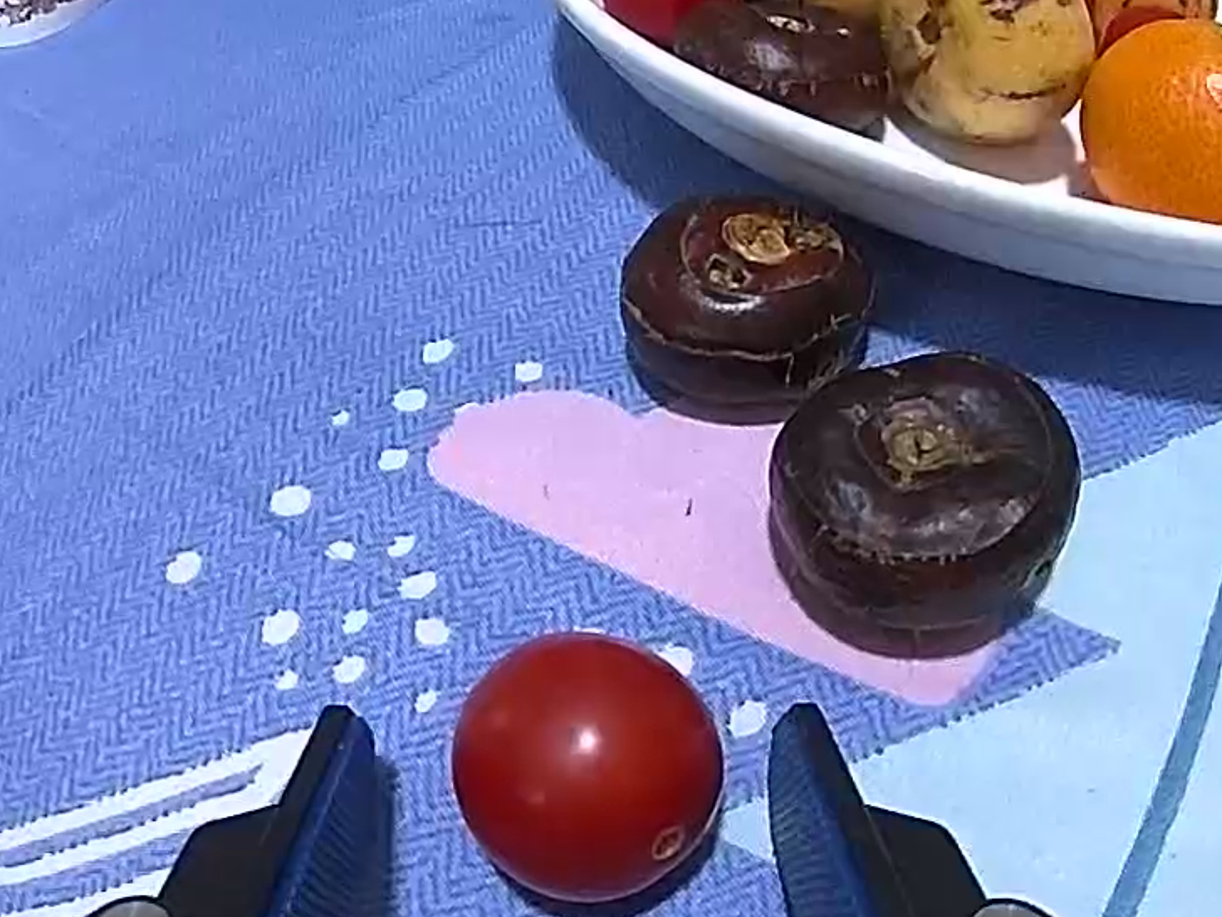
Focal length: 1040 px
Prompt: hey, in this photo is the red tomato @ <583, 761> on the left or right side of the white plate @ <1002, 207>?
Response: left

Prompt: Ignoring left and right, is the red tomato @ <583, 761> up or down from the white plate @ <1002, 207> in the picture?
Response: down

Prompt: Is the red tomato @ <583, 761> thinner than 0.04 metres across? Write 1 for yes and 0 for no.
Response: 1

